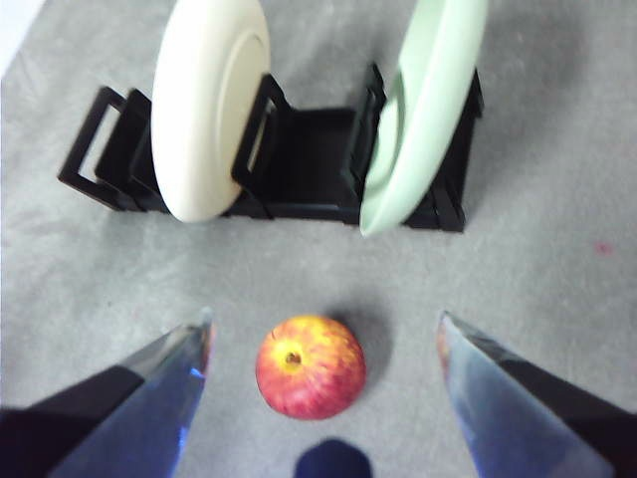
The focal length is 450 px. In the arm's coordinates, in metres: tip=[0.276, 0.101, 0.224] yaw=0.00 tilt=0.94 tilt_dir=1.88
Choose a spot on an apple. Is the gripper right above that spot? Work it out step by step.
Apple: at (311, 360)
Spot straight below the gripper: (441, 417)
Gap right in the picture ≈ -0.069 m
Gap up in the picture ≈ 0.028 m
Picture right, in the arm's axes = (cos(yaw), sin(yaw)) = (cos(0.00), sin(0.00)) = (1.000, 0.000)
Picture up, in the arm's axes = (-sin(yaw), cos(yaw)) = (0.000, 1.000)
Move = gap right · picture right + gap up · picture up = -0.069 · (1.000, 0.000) + 0.028 · (0.000, 1.000) = (-0.069, 0.028) m
Goal = tip + move = (0.276, 0.101) + (-0.069, 0.028) = (0.207, 0.129) m
Length of the move = √((-0.069)² + 0.028²) = 0.074 m
Lined up (within 0.02 m)? 0.074 ≥ 0.02, so no
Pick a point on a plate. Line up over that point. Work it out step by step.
Plate: at (213, 62)
Spot straight below the gripper: (441, 417)
Gap right in the picture ≈ -0.097 m
Gap up in the picture ≈ 0.199 m
Picture right, in the arm's axes = (cos(yaw), sin(yaw)) = (cos(0.00), sin(0.00)) = (1.000, 0.000)
Picture up, in the arm's axes = (-sin(yaw), cos(yaw)) = (0.000, 1.000)
Move = gap right · picture right + gap up · picture up = -0.097 · (1.000, 0.000) + 0.199 · (0.000, 1.000) = (-0.097, 0.199) m
Goal = tip + move = (0.276, 0.101) + (-0.097, 0.199) = (0.179, 0.300) m
Length of the move = √((-0.097)² + 0.199²) = 0.221 m
Lined up to begin with (within 0.02 m)? 0.221 ≥ 0.02, so no
